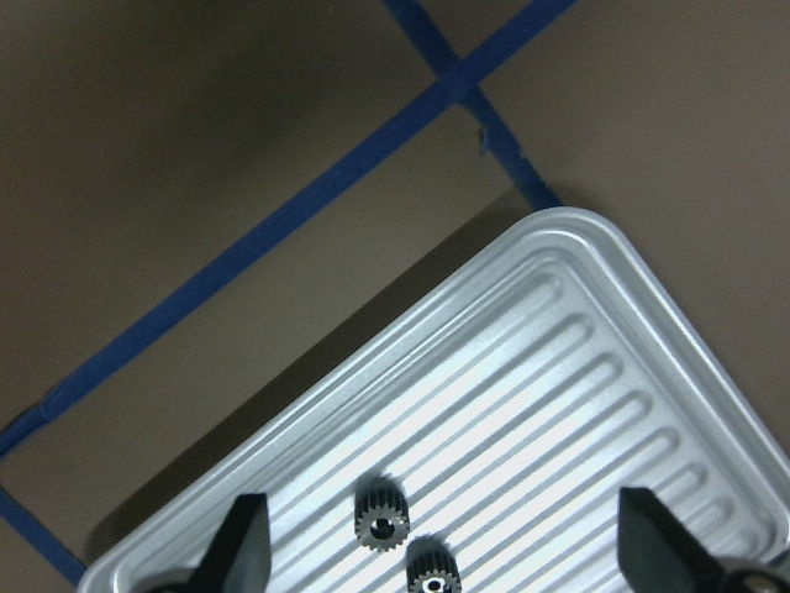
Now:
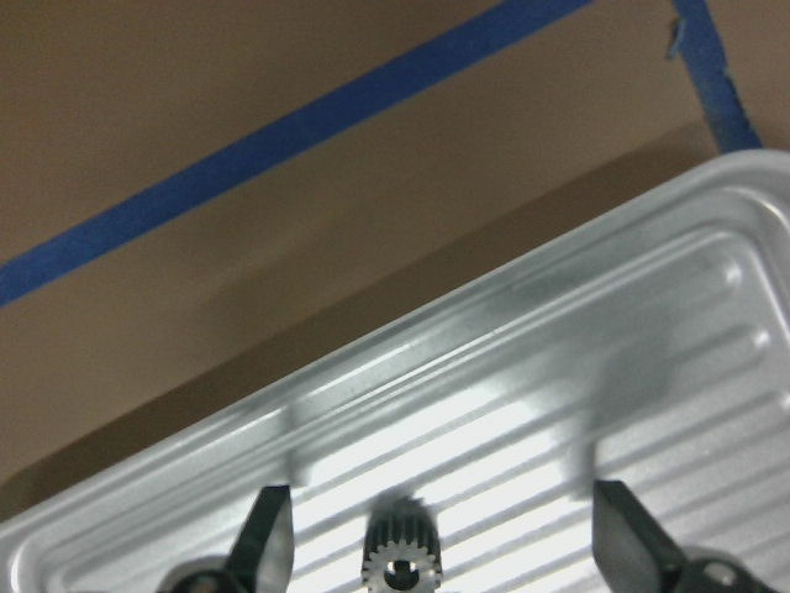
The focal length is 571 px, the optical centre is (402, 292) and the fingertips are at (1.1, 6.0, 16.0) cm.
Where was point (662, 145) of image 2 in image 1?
[493, 208]
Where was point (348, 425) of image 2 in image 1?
[327, 436]
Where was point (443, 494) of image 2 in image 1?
[402, 469]
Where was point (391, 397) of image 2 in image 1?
[350, 412]
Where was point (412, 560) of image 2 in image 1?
[388, 517]
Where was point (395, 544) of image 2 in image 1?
[373, 509]
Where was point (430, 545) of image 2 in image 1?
[397, 505]
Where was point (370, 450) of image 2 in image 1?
[345, 450]
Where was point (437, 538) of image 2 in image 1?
[403, 498]
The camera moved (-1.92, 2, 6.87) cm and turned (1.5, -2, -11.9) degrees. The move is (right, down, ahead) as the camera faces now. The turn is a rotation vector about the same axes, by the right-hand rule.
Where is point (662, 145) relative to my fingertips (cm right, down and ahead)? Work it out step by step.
Match in image 1: (493, 208)
Lens distortion: small
With the camera's turn undone = (493, 208) rotated by (-1.5, 2, 11.9) degrees = (527, 245)
Parallax in x = 527 - 662 = -135 px
Pixels from centre = 527 - 402 = 125 px
Depth = (focal length · move right - pixels from centre · move ahead) / parallax = (571 · (-1.92) - 125 · 6.87) / (-135) = (-1096.32 - 858.75) / (-135) = -1955.07 / (-135) = 14.5 cm
Right of the camera = (x - centre x) · depth / focal length = (662 - 402) · 14.5 / 571 = 6.6 cm
Down from the camera = (y - centre y) · depth / focal length = (145 - 292) · 14.5 / 571 = -3.7 cm
From the fingertips = (right, down, depth) - fingertips = (6.6, -3.7, 14.5) - (1.1, 6.0, 16.0) = (5.5, -9.7, -1.5) cm
Would closing now pinch that exact spot? no
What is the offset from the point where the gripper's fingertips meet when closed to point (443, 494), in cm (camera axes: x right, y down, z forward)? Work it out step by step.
Match in image 1: (402, 469)
Lens distortion: small
With the camera's turn undone = (402, 469) rotated by (-1.5, 2, 11.9) degrees = (384, 484)
Parallax in x = 384 - 443 = -59 px
Pixels from centre = 384 - 402 = -18 px
Depth = (focal length · move right - pixels from centre · move ahead) / parallax = (571 · (-1.92) - (-18) · 6.87) / (-59) = (-1096.32 - (-123.66)) / (-59) = -972.66 / (-59) = 16.5 cm
Right of the camera = (x - centre x) · depth / focal length = (443 - 402) · 16.5 / 571 = 1.2 cm
Down from the camera = (y - centre y) · depth / focal length = (494 - 292) · 16.5 / 571 = 5.8 cm
From the fingertips = (right, down, depth) - fingertips = (1.2, 5.8, 16.5) - (1.1, 6.0, 16.0) = (0.1, -0.2, 0.5) cm
Would closing now pinch that exact spot? maybe
